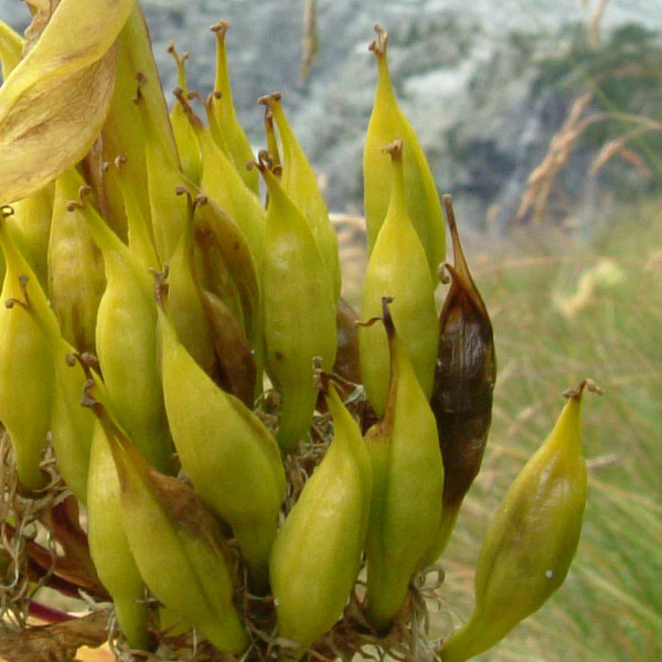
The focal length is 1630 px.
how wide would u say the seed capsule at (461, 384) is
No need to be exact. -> It's about 7 millimeters across.
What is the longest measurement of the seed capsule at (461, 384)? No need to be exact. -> I'd say 44 millimeters.
